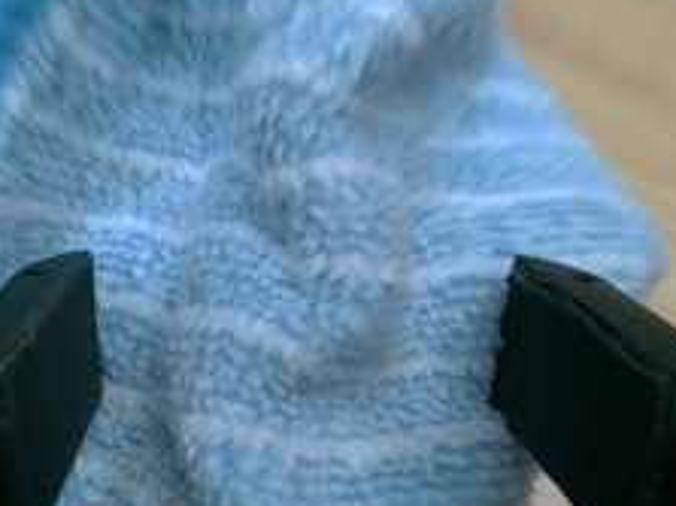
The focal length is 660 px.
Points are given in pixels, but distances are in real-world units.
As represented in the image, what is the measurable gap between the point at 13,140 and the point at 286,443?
8.3 cm

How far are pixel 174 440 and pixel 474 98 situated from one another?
0.318 ft

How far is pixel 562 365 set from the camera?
0.09 meters

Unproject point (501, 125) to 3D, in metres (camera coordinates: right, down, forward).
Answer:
(0.034, -0.027, 0.148)

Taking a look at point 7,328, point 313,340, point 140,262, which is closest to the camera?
point 7,328

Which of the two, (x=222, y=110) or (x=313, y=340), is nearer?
(x=313, y=340)

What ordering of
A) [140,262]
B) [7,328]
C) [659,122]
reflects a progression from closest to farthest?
[7,328], [140,262], [659,122]

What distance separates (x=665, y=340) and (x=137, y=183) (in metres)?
0.10

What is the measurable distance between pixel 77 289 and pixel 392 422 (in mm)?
51

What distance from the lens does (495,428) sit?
4.13 inches

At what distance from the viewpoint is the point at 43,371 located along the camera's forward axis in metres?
0.07

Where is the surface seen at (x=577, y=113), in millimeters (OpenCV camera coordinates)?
(59, -35, 175)

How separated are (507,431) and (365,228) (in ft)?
0.12

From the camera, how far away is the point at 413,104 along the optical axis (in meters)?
0.14

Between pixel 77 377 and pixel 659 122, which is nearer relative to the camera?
pixel 77 377

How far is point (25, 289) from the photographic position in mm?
84

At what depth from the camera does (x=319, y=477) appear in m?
0.10

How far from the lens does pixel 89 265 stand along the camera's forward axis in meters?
0.10

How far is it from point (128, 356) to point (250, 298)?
28mm

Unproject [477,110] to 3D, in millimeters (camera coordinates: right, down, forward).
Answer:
(29, -30, 148)

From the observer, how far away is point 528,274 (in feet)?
0.33

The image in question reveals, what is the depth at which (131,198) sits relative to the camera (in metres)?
0.13

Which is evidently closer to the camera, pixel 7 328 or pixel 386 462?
pixel 7 328
